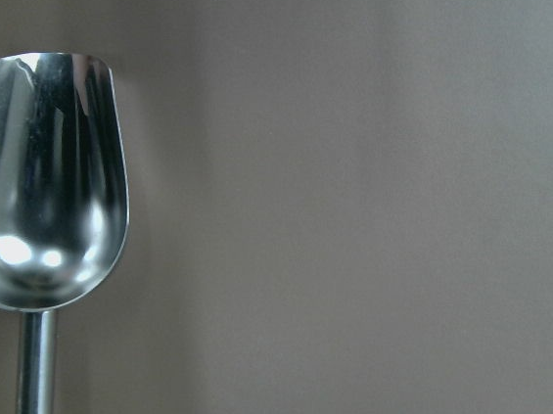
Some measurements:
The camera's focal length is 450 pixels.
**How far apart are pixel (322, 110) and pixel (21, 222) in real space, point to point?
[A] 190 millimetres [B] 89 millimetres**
[A] 190 millimetres

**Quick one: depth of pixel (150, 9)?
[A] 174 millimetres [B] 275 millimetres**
[B] 275 millimetres

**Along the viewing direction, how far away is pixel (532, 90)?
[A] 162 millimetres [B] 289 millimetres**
[B] 289 millimetres

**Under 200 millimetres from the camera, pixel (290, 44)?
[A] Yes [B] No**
[B] No

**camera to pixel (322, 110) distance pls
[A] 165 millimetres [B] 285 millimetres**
[B] 285 millimetres

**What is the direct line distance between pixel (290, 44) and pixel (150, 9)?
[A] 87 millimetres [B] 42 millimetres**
[A] 87 millimetres

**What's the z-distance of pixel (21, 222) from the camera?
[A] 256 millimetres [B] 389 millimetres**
[A] 256 millimetres

